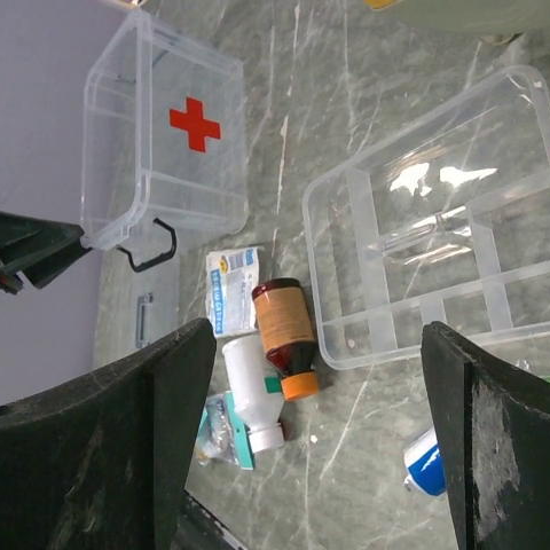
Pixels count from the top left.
The white packet at (232, 290) has a depth from the camera of 0.464 metres.
To center on the brown bottle at (283, 332), the arm must translate left.
The axial distance from the jaws to the white bottle at (252, 395) is 0.084 metres.
The arm's lateral step to align the jaws with the white packet at (232, 290) is 0.104 metres left.
Relative to the jaws, the side-to-side position of the white bottle at (252, 395) is 0.069 metres left.
